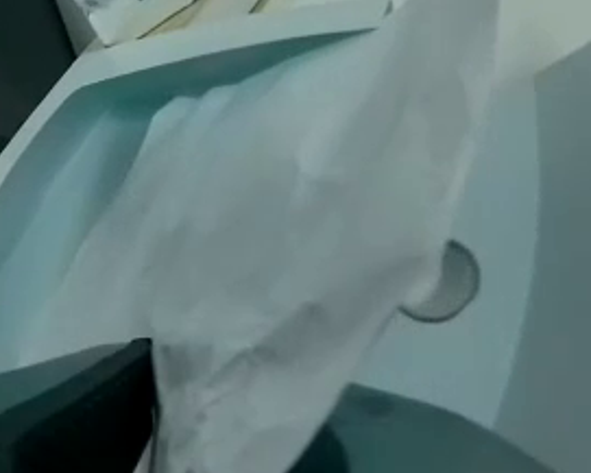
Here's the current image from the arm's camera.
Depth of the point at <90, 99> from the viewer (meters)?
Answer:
0.176
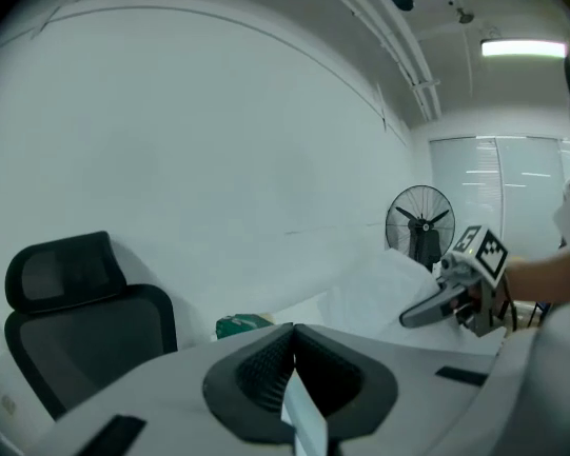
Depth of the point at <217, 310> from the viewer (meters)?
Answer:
0.513
